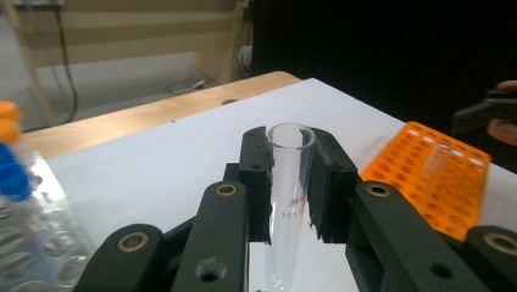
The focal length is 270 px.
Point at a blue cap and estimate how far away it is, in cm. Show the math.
Location: (15, 181)
Opposite edges: (15, 163), (15, 201)
Size in the image = 201 - 163 = 38 px
Real size: about 2.2 cm
Depth = focal length * real size / size in the image = 270 * 2.2 / 38 = 15.6 cm
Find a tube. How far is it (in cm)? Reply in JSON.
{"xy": [292, 136], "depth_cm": 10.0}
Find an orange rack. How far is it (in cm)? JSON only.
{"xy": [435, 167], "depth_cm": 35.5}
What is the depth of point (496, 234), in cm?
6.1
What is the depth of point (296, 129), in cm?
9.9
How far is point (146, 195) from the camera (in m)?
0.303
